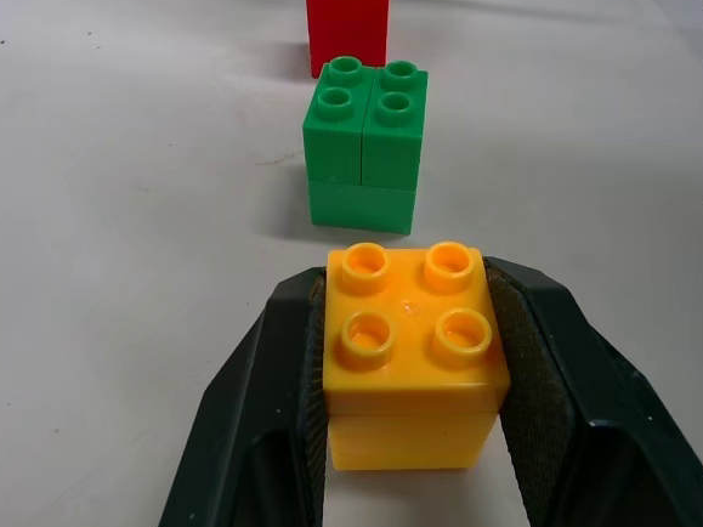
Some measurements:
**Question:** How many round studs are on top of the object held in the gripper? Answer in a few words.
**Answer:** There are four studs.

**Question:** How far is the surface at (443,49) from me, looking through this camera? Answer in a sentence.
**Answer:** The camera depth at the surface at (443,49) is 21.5 cm.

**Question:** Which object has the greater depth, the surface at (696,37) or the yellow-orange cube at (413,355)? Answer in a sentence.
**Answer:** Between the surface at (696,37) and the yellow-orange cube at (413,355), the greater distance from the camera belongs to the surface at (696,37).

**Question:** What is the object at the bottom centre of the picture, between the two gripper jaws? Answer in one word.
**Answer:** Block

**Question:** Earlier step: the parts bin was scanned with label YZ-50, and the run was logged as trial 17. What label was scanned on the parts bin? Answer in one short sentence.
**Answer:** The parts bin label was YZ-50.

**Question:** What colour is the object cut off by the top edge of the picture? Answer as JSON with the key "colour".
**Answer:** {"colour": "red"}

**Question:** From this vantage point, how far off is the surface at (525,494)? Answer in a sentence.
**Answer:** The surface at (525,494) has a depth from the camera of 7.7 cm.

